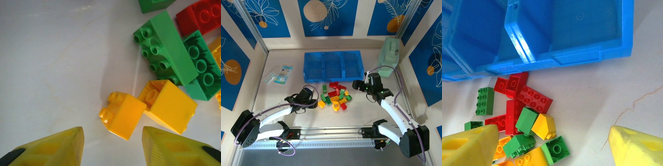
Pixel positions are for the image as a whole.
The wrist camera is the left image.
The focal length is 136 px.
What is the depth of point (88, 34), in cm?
12.6
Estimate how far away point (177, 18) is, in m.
0.147
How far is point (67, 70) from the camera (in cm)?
12.1
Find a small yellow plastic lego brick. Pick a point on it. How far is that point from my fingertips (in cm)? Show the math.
Where the fingertips would meet: at (113, 133), depth ≈ 9.4 cm
Small yellow plastic lego brick: at (122, 116), depth ≈ 10.3 cm
Forward = object depth - fingertip depth = 10.3 - 9.4 = 0.9 cm
Right of the fingertips ≈ 0.8 cm
Down from the fingertips ≈ -1.0 cm
Total distance = √(forward² + right² + down²) = √(0.9² + 0.8² + (-1.0)²) = 1.6 cm
